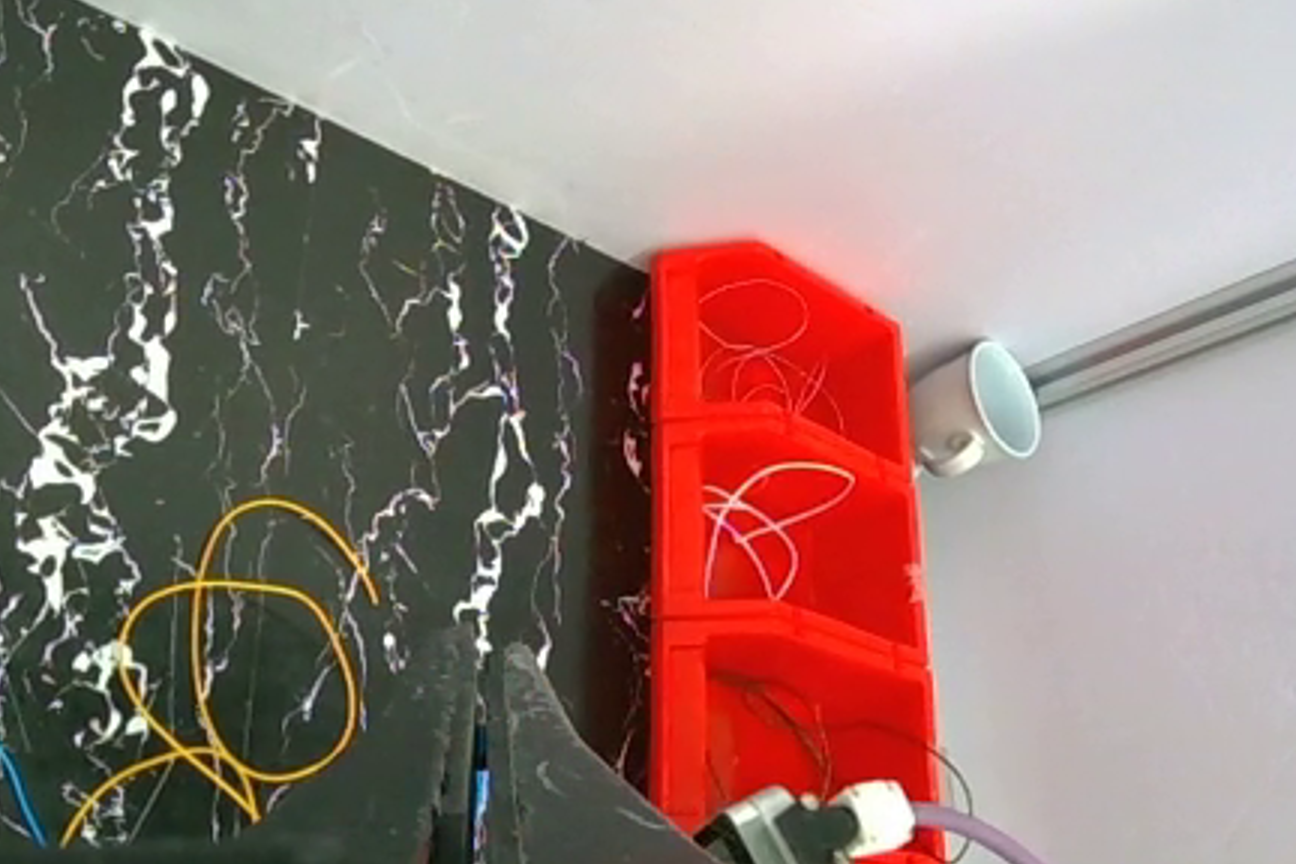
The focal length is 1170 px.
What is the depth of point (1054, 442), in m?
0.855
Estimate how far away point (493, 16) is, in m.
0.564
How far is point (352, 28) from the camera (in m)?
0.576
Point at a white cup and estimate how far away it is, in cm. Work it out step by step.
Pixel: (970, 409)
Edge pixels: (958, 359), (985, 460)
Apparent size = √((985 - 958)² + (460 - 359)²) = 105 px
Real size ≈ 7.4 cm
Depth = focal length × real size / apparent size = 1170 × 7.4 / 105 = 82.5 cm
